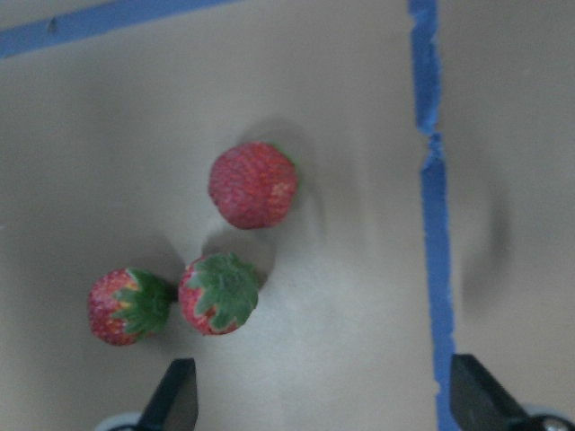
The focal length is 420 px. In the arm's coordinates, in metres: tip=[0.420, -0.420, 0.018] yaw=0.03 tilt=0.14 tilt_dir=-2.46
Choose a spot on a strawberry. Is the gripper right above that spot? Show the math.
Strawberry: at (252, 188)
Spot straight below the gripper: (322, 342)
Error right in the image ≈ -0.021 m
Error up in the image ≈ 0.072 m
Image right, in the arm's axes = (cos(yaw), sin(yaw)) = (cos(0.03), sin(0.03)) = (1.000, 0.030)
Image up, in the arm's axes = (-sin(yaw), cos(yaw)) = (-0.030, 1.000)
Move = error right × image right + error up × image up = -0.021 × (1.000, 0.030) + 0.072 × (-0.030, 1.000) = (-0.023, 0.071) m
Goal = tip + move = (0.420, -0.420) + (-0.023, 0.071) = (0.397, -0.349) m
Length of the move = √((-0.023)² + 0.071²) = 0.075 m
Lined up (within 0.02 m)? 0.075 ≥ 0.02, so no
